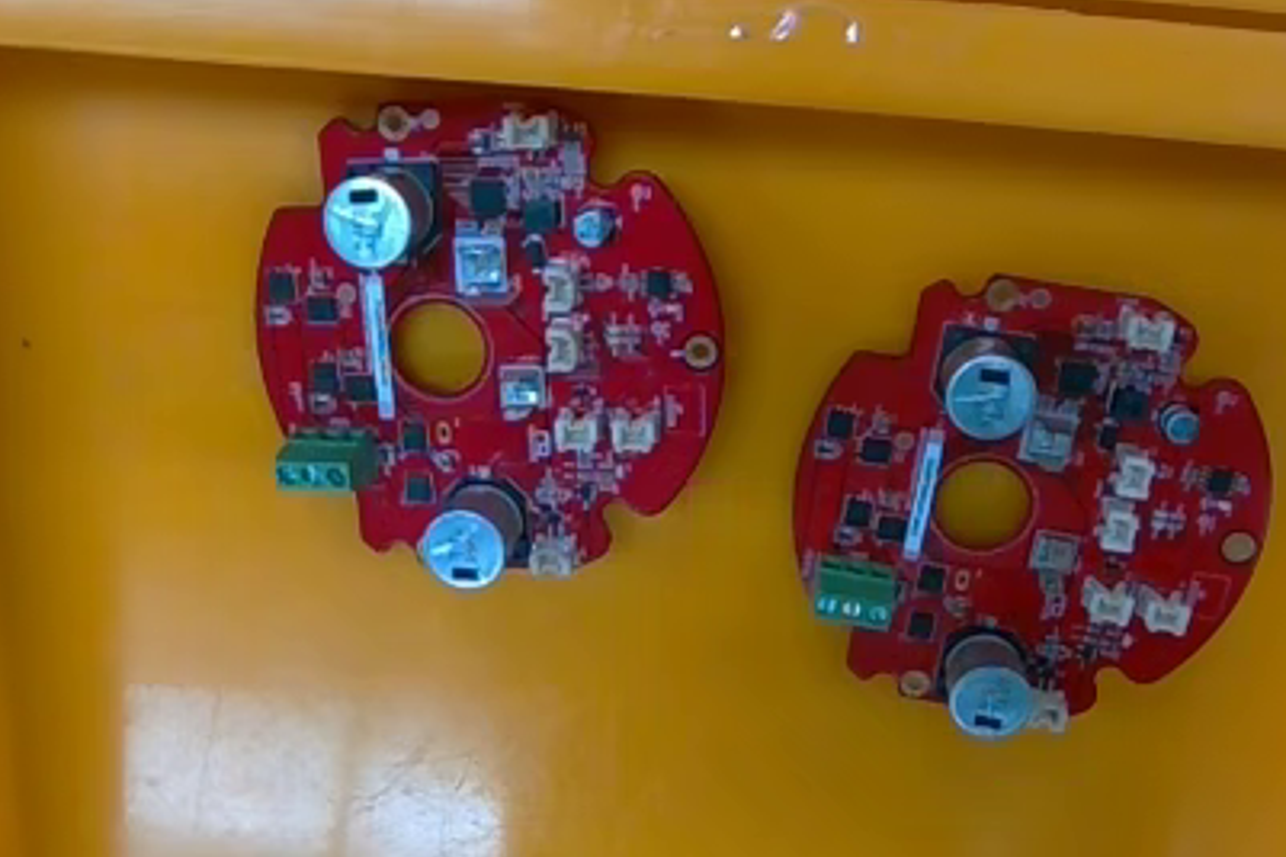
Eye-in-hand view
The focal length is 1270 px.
width of the circuit board near (1146,518)? A rough figure will do. 9 cm.
depth from camera for the circuit board near (1146,518)
A rough figure will do. 24 cm.
